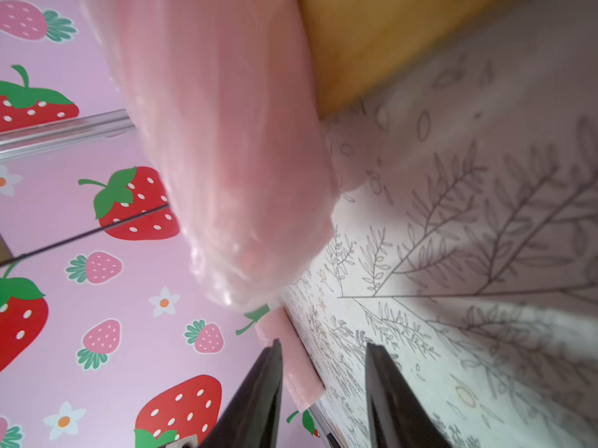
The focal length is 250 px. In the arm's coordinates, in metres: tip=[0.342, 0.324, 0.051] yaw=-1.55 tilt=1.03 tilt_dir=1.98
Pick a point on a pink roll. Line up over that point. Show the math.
Pink roll: at (274, 327)
Spot straight below the gripper: (401, 303)
Gap right in the image ≈ -0.144 m
Gap up in the image ≈ -0.270 m
Image right, in the arm's axes = (cos(yaw), sin(yaw)) = (cos(-1.55), sin(-1.55)) = (0.021, -1.000)
Image up, in the arm's axes = (-sin(yaw), cos(yaw)) = (1.000, 0.021)
Move = gap right × image right + gap up × image up = -0.144 × (0.021, -1.000) + (-0.270) × (1.000, 0.021) = (-0.273, 0.138) m
Target = tip + move = (0.342, 0.324) + (-0.273, 0.138) = (0.069, 0.462) m
Length of the move = √((-0.273)² + 0.138²) = 0.306 m
Lined up before moving (within 0.02 m)? 0.306 ≥ 0.02, so no
